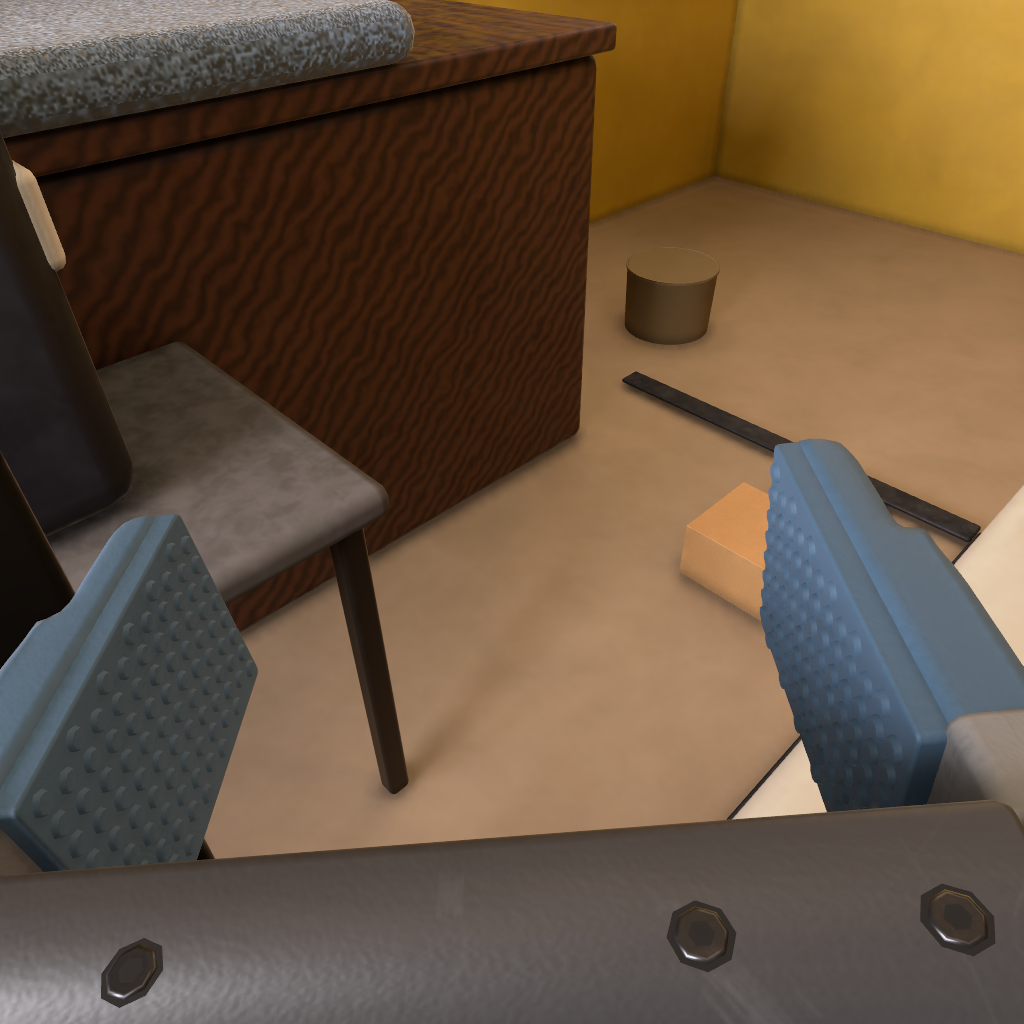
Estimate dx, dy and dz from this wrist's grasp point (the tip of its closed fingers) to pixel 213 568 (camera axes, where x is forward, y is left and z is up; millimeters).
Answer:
(724, 320, -52)

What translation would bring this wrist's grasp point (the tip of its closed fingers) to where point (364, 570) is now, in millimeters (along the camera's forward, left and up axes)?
(914, 192, -68)

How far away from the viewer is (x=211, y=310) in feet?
4.20

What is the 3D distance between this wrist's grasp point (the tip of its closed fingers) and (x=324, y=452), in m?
0.92

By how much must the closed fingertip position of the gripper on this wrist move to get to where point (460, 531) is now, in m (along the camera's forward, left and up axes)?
(1.784, 0.121, -0.038)

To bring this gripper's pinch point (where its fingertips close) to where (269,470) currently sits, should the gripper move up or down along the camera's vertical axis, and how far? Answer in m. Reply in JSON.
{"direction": "up", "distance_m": 0.062}

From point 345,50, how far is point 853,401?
1750 mm

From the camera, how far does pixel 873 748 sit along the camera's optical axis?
86 mm

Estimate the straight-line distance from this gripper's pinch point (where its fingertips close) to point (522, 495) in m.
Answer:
1.89

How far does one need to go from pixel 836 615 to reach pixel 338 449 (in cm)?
157.1

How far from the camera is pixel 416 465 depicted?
179.6cm

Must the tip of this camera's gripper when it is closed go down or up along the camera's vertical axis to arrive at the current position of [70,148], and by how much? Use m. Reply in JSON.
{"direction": "up", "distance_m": 0.482}

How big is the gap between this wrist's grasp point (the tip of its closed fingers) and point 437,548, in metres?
1.75

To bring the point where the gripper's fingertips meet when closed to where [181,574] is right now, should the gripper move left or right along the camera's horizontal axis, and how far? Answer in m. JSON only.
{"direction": "left", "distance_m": 0.046}

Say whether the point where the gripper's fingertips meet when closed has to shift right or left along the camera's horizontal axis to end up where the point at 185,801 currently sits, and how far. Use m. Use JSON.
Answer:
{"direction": "left", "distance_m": 0.043}

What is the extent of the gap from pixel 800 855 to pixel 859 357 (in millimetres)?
2765

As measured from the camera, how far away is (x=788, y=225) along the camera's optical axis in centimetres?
345.0

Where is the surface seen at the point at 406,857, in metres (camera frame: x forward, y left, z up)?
(0.065, 0.009, -0.028)

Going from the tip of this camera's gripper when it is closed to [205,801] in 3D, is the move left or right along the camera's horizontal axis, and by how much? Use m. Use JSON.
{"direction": "left", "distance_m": 0.043}

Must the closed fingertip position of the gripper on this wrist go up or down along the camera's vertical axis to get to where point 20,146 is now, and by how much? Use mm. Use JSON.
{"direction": "up", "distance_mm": 467}
